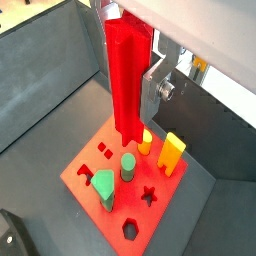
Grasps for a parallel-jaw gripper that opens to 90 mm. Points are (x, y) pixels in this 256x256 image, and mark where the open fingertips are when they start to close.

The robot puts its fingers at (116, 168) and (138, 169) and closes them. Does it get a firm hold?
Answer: Yes

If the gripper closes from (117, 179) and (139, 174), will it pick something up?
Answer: No

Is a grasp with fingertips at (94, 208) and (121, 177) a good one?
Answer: Yes

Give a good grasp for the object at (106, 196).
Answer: [[87, 194], [119, 183]]

